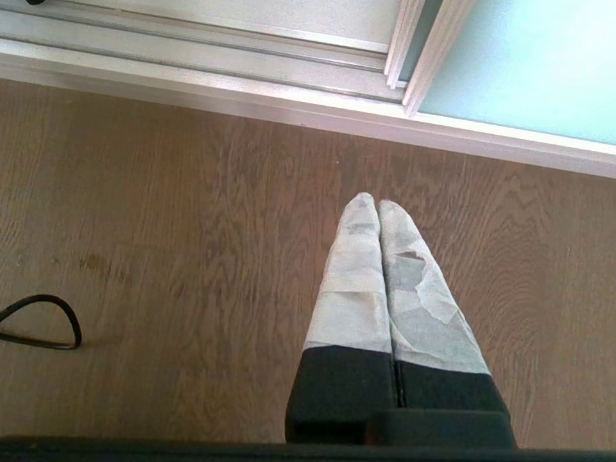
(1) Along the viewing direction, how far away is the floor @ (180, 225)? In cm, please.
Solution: 62.8 centimetres.
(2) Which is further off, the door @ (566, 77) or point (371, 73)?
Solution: Point (371, 73).
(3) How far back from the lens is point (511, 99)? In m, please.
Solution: 0.472 metres.
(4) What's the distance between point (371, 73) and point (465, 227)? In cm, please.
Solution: 26.9 centimetres.
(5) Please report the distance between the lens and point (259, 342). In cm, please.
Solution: 60.5 centimetres.
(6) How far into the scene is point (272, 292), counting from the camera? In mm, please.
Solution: 613 millimetres.
